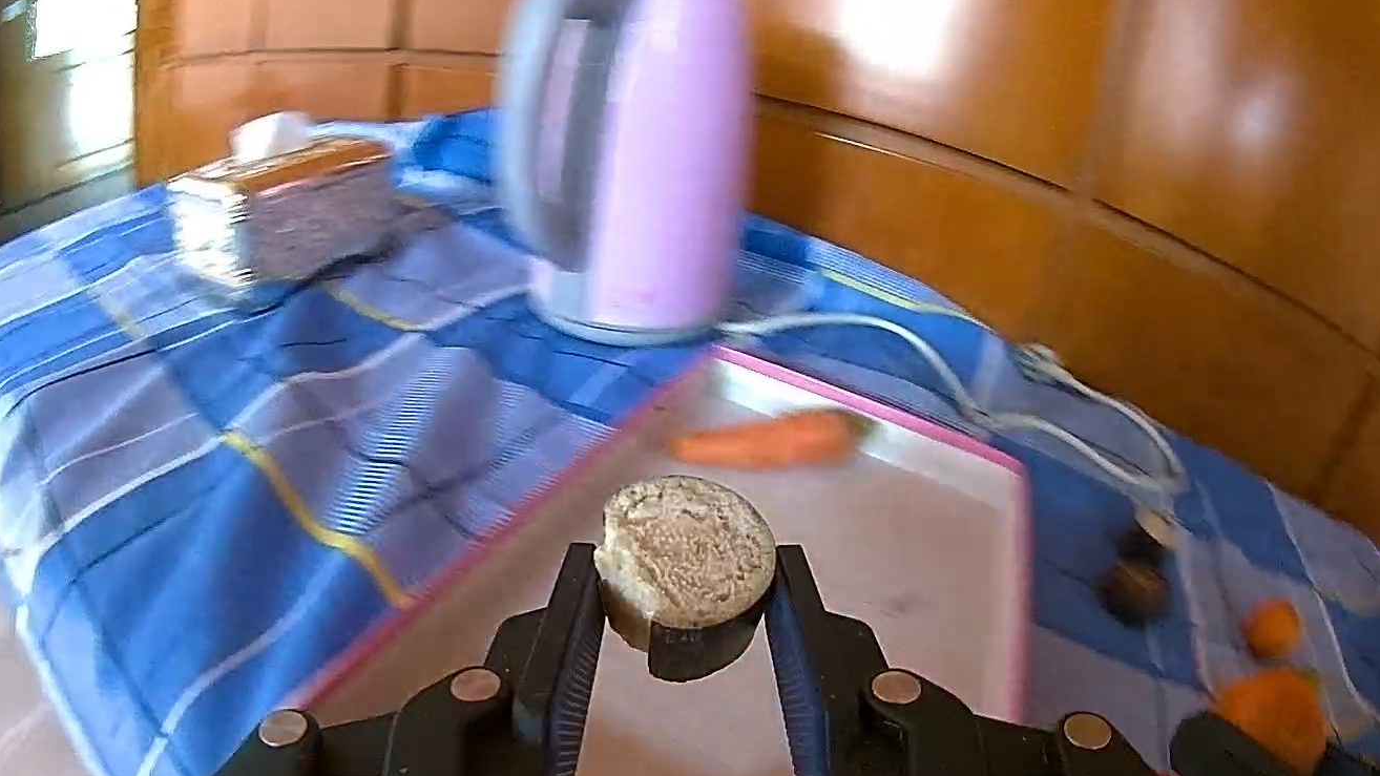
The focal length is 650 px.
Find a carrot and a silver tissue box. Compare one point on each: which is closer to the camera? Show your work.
Carrot: pixel (812, 436), depth ~ 32.1 cm
Silver tissue box: pixel (257, 227), depth ~ 37.4 cm
Depths: 32.1 < 37.4
Closer: carrot
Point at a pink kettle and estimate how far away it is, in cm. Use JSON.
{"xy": [625, 70], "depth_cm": 33.6}
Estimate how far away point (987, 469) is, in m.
0.32
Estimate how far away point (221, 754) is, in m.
0.14
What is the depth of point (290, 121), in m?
0.41
